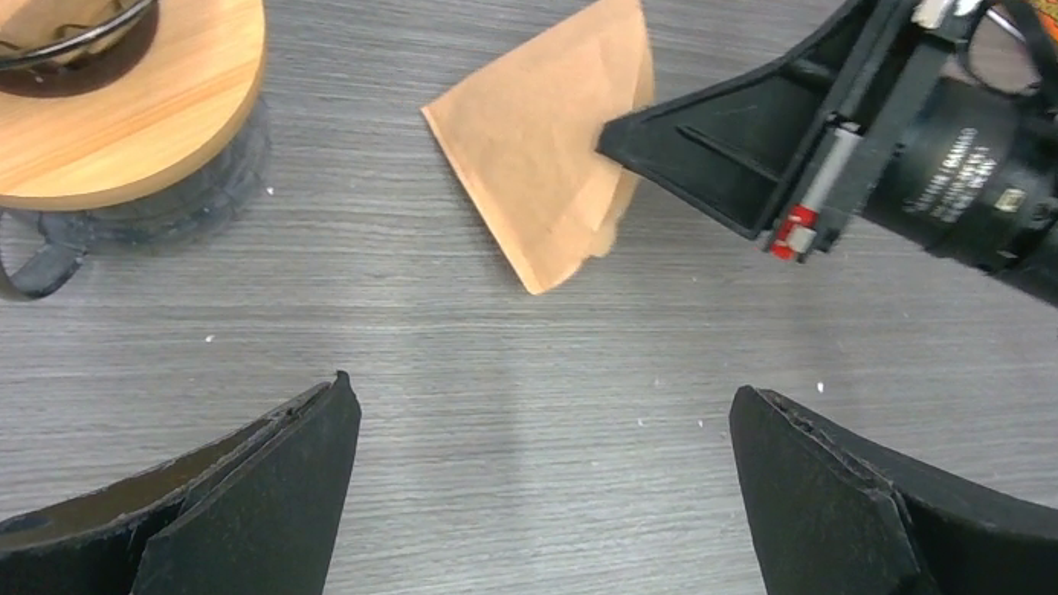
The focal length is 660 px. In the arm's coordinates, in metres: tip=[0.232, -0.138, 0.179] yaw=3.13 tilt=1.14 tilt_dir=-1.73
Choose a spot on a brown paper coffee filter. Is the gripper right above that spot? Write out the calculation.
Brown paper coffee filter: pixel (519, 121)
Going straight down, the gripper lands at: (438, 446)
Gap right in the picture ~ 0.023 m
Gap up in the picture ~ 0.145 m
Picture right, in the arm's axes = (cos(yaw), sin(yaw)) = (cos(3.13), sin(3.13)) = (-1.000, 0.012)
Picture up, in the arm's axes = (-sin(yaw), cos(yaw)) = (-0.012, -1.000)
Move = gap right * picture right + gap up * picture up = 0.023 * (-1.000, 0.012) + 0.145 * (-0.012, -1.000) = (-0.025, -0.145) m
Target = tip + move = (0.232, -0.138) + (-0.025, -0.145) = (0.207, -0.283) m
Length of the move = sqrt((-0.025)**2 + (-0.145)**2) = 0.147 m
Lined up (within 0.02 m)? 0.147 >= 0.02, so no
